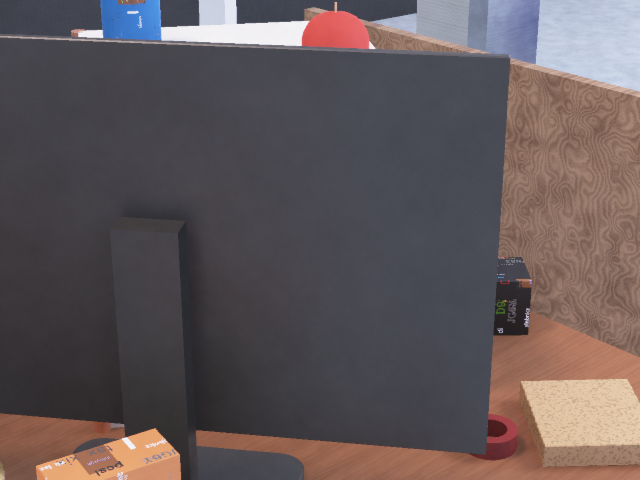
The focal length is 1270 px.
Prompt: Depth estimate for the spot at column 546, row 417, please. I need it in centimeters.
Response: 122.0

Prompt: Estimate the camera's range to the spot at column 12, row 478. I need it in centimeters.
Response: 116.8

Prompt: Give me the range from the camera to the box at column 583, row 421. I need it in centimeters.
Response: 121.3

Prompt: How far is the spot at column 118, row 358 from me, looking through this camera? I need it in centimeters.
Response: 107.1

